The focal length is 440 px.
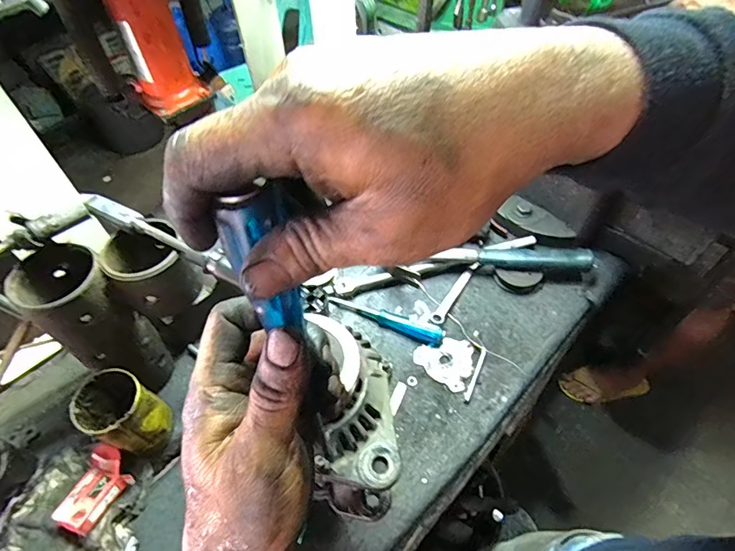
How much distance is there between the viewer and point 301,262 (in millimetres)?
161

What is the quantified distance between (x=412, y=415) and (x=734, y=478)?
1.319 m

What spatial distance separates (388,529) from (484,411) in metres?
0.195

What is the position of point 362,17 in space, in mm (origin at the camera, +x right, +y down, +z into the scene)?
(-13, -650, 1096)

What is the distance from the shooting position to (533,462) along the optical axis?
128.4cm

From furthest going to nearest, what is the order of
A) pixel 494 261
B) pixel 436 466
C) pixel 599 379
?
pixel 599 379, pixel 494 261, pixel 436 466

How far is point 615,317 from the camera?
1552 mm

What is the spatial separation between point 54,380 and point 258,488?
61.9 cm

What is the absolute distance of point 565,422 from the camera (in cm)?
138.6

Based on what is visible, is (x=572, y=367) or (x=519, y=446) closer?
(x=519, y=446)

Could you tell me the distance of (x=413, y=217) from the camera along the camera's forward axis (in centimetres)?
14.3

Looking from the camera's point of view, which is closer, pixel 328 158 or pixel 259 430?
pixel 328 158

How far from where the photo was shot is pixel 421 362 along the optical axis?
645 millimetres

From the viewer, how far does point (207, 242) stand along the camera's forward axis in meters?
0.170

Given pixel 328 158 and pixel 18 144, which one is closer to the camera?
pixel 328 158

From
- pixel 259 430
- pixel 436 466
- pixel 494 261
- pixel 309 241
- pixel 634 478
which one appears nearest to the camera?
pixel 309 241

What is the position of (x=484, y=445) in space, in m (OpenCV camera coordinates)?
(0.162, 0.235, 0.601)

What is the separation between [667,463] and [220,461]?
1586mm

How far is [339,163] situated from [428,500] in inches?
20.54

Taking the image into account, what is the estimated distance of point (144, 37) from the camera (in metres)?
0.745

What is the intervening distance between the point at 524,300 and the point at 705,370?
118.8 centimetres

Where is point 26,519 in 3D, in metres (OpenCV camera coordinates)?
(-0.398, 0.284, 0.507)

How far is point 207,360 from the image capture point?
0.218 metres
